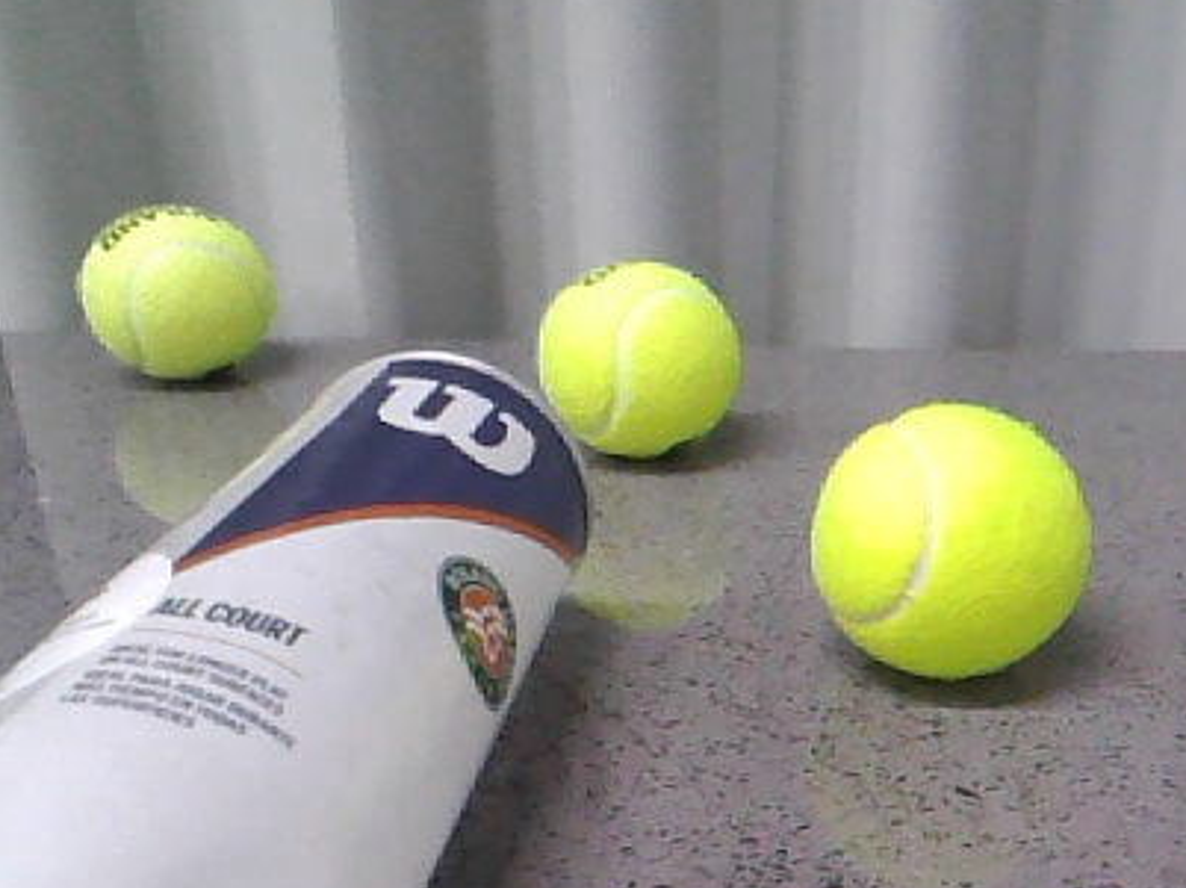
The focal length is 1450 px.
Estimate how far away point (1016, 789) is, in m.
0.319
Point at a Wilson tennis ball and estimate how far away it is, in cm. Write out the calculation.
Position in the image: (178, 290)
Edges: (139, 366), (214, 216)
Span in the image = sqrt((214 - 139)^2 + (366 - 216)^2) = 168 px
True span: about 6.3 cm
Distance from the camera = focal length * true span / span in the image = 1450 * 6.3 / 168 = 54.4 cm
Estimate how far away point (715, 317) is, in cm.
48.9
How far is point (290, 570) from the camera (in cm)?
24.3
